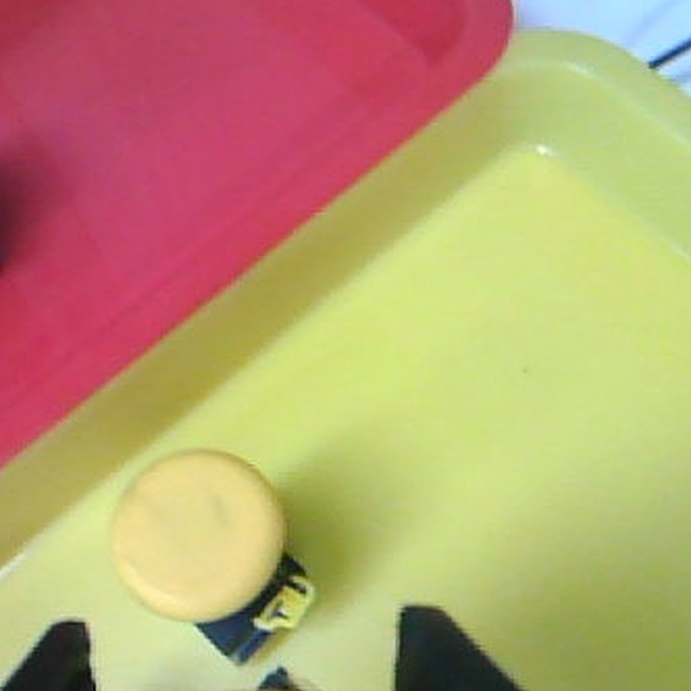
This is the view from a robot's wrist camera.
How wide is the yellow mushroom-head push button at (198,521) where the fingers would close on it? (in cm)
4 centimeters
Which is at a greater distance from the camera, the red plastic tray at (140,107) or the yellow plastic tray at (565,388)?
the red plastic tray
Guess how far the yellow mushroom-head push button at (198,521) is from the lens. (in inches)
9 inches
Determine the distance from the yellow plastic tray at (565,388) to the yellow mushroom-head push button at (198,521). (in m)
0.13 meters
